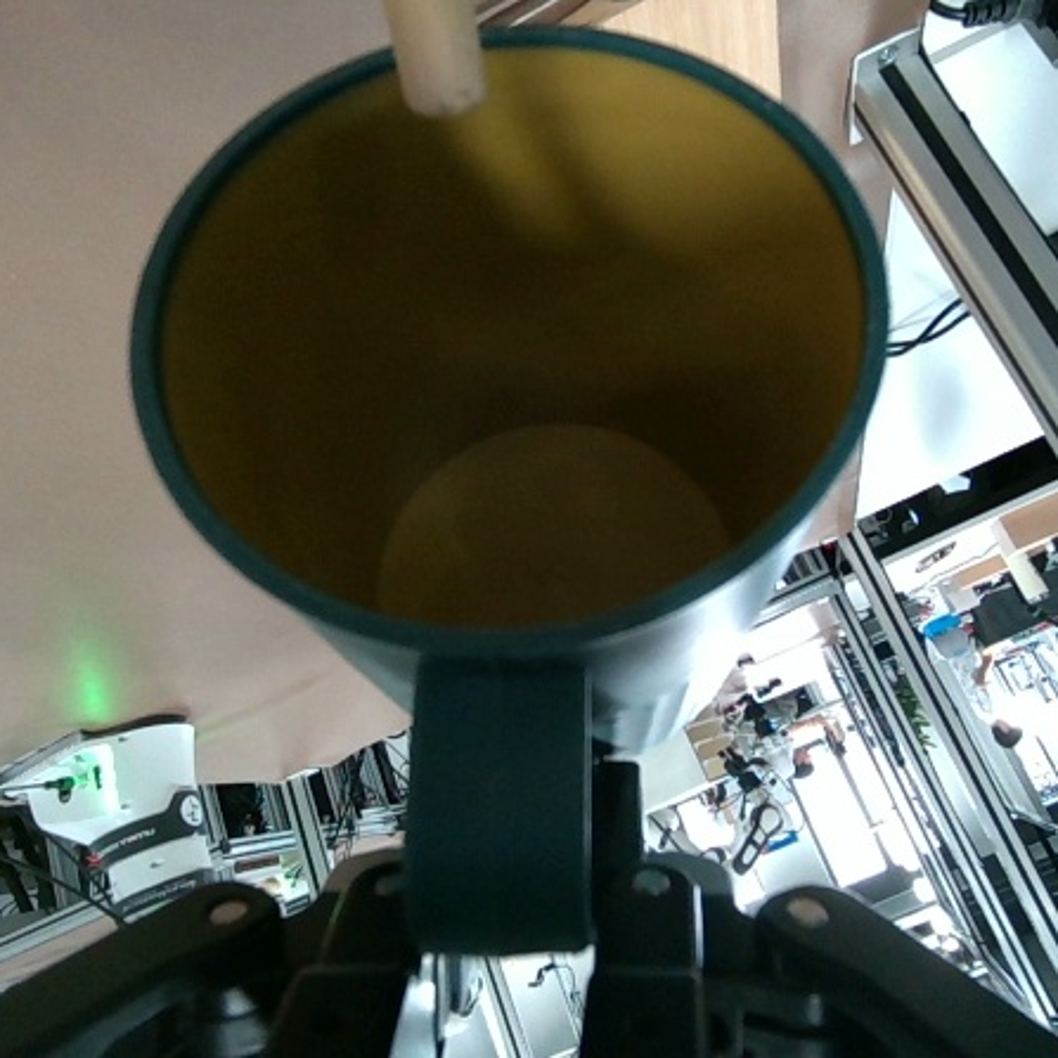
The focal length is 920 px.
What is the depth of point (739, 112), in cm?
11.7
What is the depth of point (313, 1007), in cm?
8.9
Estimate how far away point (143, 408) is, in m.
0.10
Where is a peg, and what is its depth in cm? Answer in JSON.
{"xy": [429, 20], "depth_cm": 10.0}
